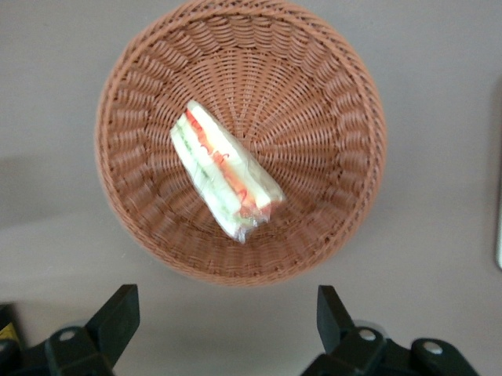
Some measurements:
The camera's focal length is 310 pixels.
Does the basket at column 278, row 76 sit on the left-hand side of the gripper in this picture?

no

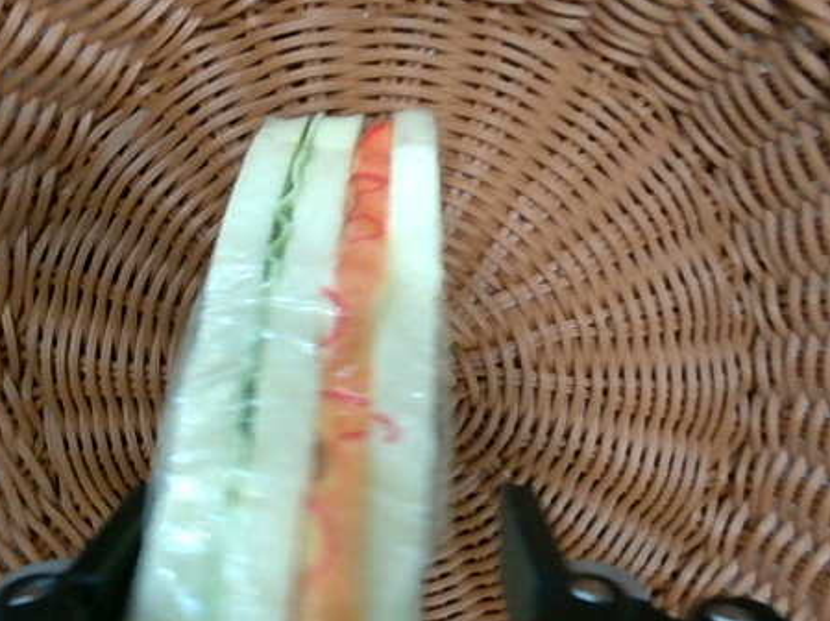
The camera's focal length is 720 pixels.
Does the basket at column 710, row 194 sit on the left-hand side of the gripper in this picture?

no

